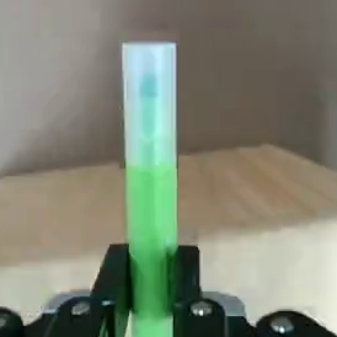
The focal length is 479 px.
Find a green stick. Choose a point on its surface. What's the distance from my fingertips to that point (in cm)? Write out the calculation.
Where the fingertips would meet: at (155, 271), depth ≈ 15.6 cm
Green stick: at (149, 170), depth ≈ 13.7 cm
Forward = object depth - fingertip depth = 13.7 - 15.6 = -1.9 cm
Right of the fingertips ≈ -0.1 cm
Down from the fingertips ≈ -3.5 cm
Total distance = sqrt(forward^2 + right^2 + down^2) = sqrt((-1.9)^2 + (-0.1)^2 + (-3.5)^2) = 4.0 cm
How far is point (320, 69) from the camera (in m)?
0.46
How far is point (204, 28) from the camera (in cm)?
43.1
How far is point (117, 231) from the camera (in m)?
0.23
